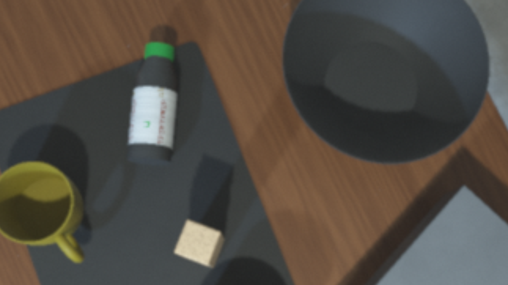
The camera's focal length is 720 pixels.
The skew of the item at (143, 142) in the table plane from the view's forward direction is 1 deg.
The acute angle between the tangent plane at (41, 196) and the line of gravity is 90 deg.
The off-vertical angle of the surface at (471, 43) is 22 deg.
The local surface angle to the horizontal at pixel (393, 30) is 55 deg.
